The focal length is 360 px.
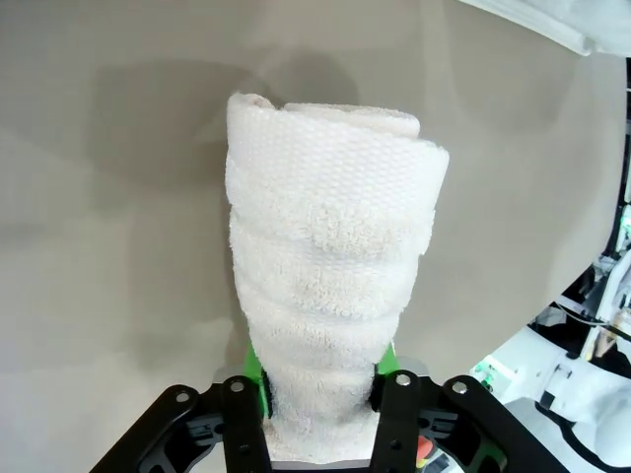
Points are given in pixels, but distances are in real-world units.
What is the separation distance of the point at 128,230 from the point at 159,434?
7.8cm

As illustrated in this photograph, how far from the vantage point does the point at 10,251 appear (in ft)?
0.329

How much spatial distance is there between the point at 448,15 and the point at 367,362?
0.635ft

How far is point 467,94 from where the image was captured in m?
0.197

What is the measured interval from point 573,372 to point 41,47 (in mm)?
739

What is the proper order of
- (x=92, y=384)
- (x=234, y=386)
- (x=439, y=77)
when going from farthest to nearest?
1. (x=439, y=77)
2. (x=92, y=384)
3. (x=234, y=386)

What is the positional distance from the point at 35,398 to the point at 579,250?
1.935 ft

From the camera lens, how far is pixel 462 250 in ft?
0.785

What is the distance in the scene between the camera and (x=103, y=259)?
0.122 metres

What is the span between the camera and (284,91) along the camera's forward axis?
14.0cm

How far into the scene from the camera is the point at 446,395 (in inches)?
3.72

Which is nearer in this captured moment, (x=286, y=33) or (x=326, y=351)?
(x=326, y=351)

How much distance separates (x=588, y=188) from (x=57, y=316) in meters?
0.543

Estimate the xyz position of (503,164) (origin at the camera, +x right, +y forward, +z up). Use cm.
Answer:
(14.0, 23.8, 5.8)

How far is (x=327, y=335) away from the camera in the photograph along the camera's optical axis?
0.098 meters

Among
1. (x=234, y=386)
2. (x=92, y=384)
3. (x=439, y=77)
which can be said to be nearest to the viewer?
(x=234, y=386)

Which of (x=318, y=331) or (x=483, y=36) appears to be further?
(x=483, y=36)

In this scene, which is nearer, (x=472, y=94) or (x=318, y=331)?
(x=318, y=331)

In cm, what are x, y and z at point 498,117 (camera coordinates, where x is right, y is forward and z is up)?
(13.0, 22.1, 8.8)

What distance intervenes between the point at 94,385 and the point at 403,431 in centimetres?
13.4

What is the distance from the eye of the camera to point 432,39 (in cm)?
17.1

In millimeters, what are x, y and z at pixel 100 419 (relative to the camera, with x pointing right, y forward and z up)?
(-105, 137, -86)

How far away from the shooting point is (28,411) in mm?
115
